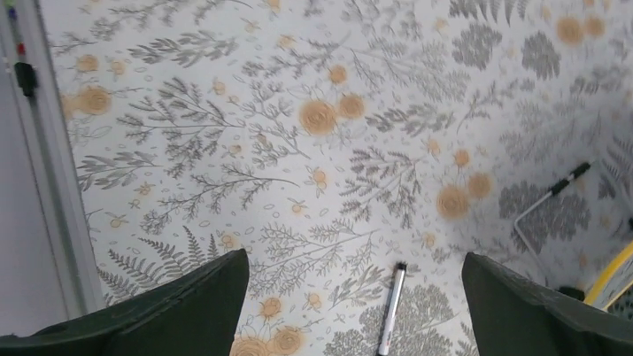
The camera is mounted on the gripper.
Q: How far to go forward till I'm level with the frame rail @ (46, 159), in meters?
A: 0.196 meters.
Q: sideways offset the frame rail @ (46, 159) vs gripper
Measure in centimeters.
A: Left: 30.5 centimeters.
